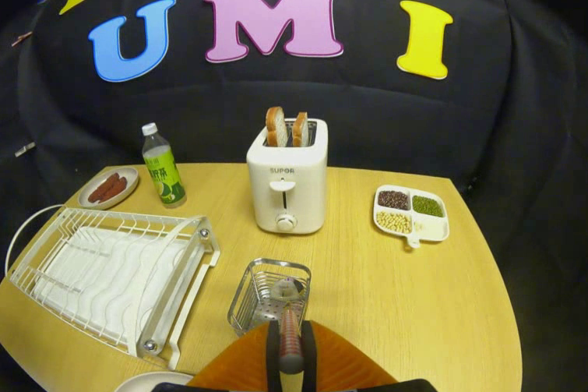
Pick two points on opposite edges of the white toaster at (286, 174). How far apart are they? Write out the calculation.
Physical size ≈ 11.0 cm
Opposite edges: (250, 174), (326, 176)
Apparent size = √((326 − 250)² + (176 − 174)²) = 76 px
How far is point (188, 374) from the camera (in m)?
0.242
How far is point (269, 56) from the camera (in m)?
0.487
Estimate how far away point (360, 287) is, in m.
0.338
